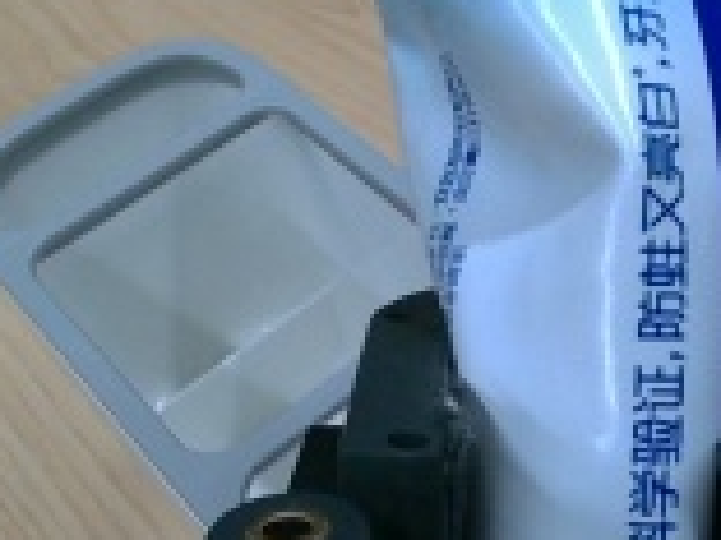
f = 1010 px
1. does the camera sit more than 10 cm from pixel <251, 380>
Yes.
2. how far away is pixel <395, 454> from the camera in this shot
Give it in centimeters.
7.5 cm.
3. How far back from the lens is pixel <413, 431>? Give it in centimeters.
7.8 cm.
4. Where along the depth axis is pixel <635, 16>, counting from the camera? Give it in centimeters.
7.3 cm.
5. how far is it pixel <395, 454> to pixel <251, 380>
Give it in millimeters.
196 mm.
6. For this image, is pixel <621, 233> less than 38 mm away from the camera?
No.
